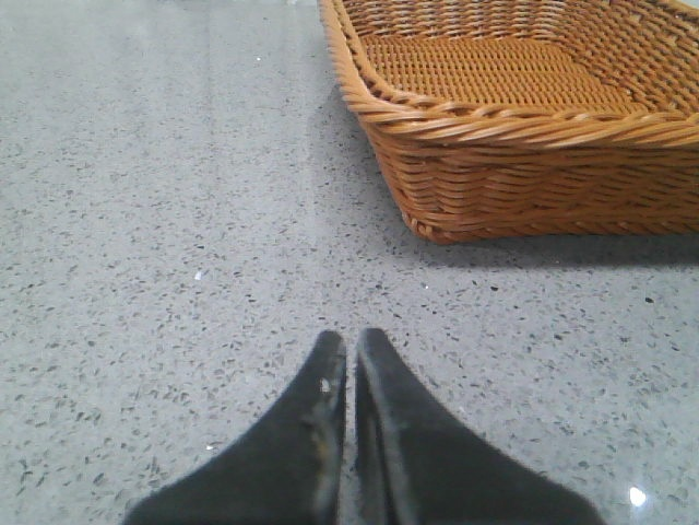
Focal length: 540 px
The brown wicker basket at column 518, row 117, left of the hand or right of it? right
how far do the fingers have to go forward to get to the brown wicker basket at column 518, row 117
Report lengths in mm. 79
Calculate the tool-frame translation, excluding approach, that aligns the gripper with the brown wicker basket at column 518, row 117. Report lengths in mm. 55 to the right, then 48 up
